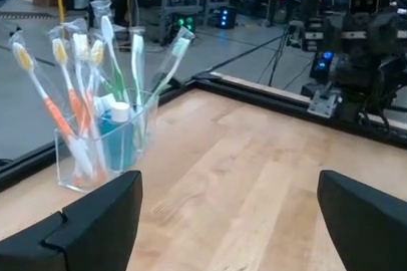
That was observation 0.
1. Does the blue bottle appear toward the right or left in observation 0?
left
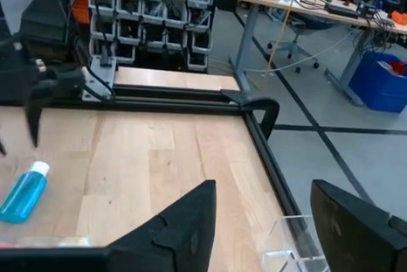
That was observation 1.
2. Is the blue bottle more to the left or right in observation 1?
left
